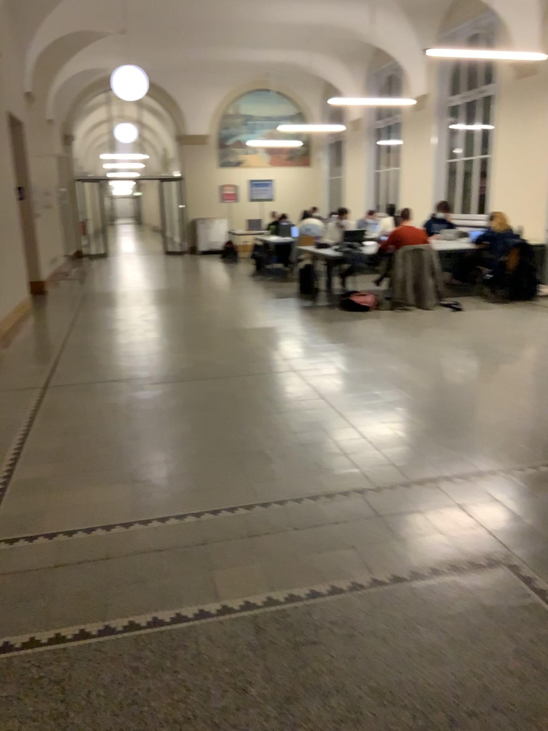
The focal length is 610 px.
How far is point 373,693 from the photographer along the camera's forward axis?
1.79m

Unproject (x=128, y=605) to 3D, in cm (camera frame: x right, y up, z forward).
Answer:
(-52, -89, 220)

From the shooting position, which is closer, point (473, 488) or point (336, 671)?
point (336, 671)

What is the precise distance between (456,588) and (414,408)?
6.63 feet

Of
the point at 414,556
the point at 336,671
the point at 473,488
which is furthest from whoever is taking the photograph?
the point at 473,488

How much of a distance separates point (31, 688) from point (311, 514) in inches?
54.1

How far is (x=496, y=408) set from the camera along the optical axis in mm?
4180

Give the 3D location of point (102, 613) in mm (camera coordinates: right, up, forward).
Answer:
(-599, -903, 2154)

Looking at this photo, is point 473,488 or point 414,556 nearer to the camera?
point 414,556

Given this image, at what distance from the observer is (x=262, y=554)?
251 centimetres

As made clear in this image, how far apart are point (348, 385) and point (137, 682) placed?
316 cm

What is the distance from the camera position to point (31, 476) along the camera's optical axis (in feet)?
10.7

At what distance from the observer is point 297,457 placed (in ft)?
11.4

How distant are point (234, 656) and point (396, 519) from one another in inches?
42.9

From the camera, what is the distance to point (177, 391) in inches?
182

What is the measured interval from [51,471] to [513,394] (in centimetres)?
319

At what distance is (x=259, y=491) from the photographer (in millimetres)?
3070

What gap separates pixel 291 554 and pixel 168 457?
3.94 feet

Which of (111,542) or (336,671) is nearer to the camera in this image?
(336,671)

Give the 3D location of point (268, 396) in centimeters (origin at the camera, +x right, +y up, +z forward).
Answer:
(-3, -29, 451)

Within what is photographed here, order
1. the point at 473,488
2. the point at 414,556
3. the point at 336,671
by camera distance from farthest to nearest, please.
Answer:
the point at 473,488 > the point at 414,556 > the point at 336,671

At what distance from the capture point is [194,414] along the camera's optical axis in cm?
415

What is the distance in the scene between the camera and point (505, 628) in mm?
2061
